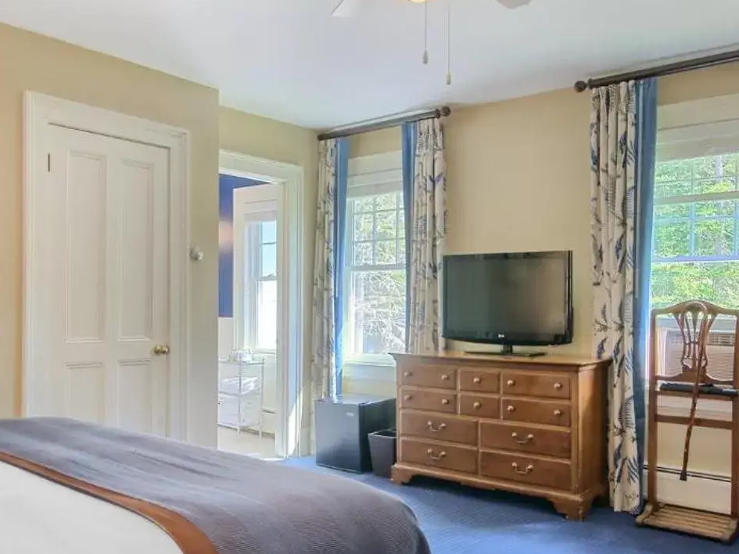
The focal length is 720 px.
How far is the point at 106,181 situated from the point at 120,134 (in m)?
0.29

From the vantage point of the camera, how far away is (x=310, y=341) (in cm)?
567

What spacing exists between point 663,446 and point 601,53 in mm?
2294

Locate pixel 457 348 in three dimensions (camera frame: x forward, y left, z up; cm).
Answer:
(505, -60, -51)

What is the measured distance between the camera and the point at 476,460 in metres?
4.43

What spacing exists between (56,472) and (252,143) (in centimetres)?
369

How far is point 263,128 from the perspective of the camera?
5312mm

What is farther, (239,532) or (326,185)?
(326,185)

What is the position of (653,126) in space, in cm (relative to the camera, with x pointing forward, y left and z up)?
(423, -160, 85)

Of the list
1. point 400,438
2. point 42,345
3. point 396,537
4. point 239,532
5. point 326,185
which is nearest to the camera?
point 239,532

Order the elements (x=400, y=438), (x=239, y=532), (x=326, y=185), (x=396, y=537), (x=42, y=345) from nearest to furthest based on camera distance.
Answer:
(x=239, y=532)
(x=396, y=537)
(x=42, y=345)
(x=400, y=438)
(x=326, y=185)

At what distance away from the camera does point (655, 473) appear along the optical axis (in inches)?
161

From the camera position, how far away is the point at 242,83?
14.7 feet

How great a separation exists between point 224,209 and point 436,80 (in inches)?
122

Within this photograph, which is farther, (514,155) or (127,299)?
(514,155)

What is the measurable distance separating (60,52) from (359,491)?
3.02 m

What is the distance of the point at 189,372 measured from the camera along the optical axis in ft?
14.1

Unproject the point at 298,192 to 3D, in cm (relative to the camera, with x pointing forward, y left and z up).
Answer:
(562, 57, 65)

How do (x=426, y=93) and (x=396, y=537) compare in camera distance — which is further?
(x=426, y=93)

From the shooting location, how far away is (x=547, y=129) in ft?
15.6

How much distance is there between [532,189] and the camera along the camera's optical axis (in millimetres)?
4816

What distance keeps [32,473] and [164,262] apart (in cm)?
244

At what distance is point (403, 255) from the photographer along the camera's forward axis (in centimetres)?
543
